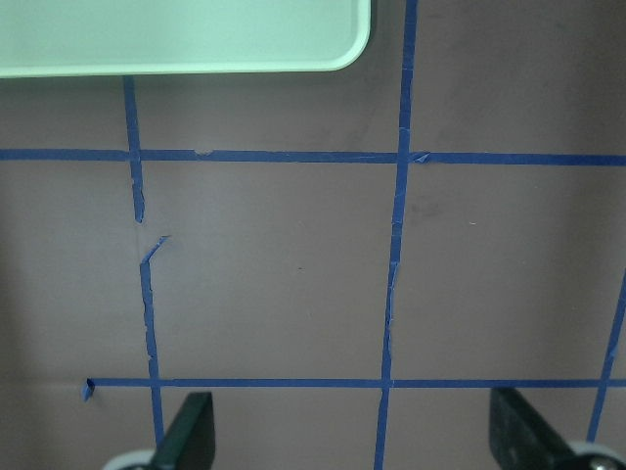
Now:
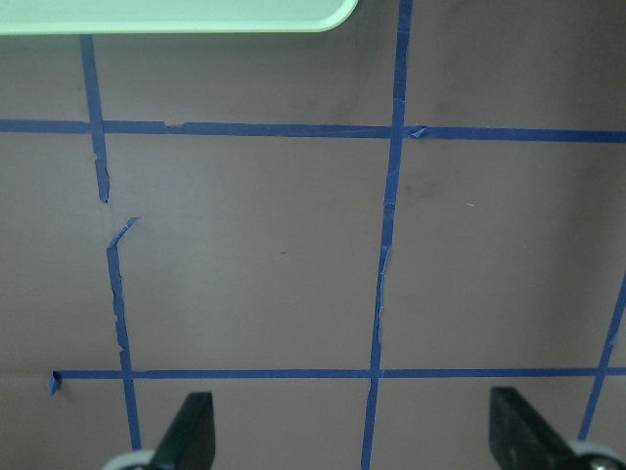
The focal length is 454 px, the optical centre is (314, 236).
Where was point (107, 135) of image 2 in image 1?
[143, 162]
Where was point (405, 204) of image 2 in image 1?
[411, 223]
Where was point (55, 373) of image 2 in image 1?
[89, 380]
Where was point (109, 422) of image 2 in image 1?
[136, 428]
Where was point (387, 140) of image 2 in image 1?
[394, 165]
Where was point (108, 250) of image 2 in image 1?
[141, 265]
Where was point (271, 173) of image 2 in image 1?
[289, 195]
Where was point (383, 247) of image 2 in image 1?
[392, 262]
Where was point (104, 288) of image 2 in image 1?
[136, 300]
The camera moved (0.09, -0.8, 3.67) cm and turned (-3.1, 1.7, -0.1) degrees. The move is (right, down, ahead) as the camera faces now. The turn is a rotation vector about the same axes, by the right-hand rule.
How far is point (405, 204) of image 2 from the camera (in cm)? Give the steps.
Same point in image 1: (411, 223)
Lens distortion: small
With the camera's turn undone = (411, 223) rotated by (3.1, -1.7, 0.1) degrees = (397, 199)
Parallax in x = 397 − 405 = -8 px, too small to triangulate
Estimated depth ≈ 39.7 cm
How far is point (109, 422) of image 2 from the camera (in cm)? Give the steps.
Same point in image 1: (136, 428)
Lens distortion: small
With the camera's turn undone = (136, 428) rotated by (3.1, -1.7, 0.1) degrees = (124, 401)
Parallax in y = 401 − 422 = -21 px
Pixels from centre = 401 − 236 = 165 px
Depth = (focal length × move down − pixels from centre × move ahead) / parallax = (454 × (-0.8) − 165 × 3.67) / (-21) = (-363.2 − 605.55) / (-21) = -968.75 / (-21) = 46.1 cm
